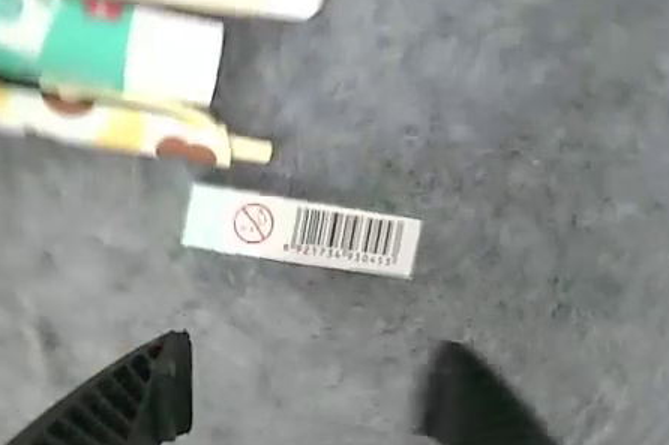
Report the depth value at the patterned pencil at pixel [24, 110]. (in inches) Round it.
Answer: ~7 in
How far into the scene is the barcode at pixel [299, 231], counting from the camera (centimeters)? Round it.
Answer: ~17 cm
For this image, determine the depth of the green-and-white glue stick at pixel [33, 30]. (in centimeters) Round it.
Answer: ~16 cm
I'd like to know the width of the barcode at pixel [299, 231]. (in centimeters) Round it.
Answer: ~1 cm
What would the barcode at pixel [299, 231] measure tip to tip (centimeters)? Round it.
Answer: ~3 cm
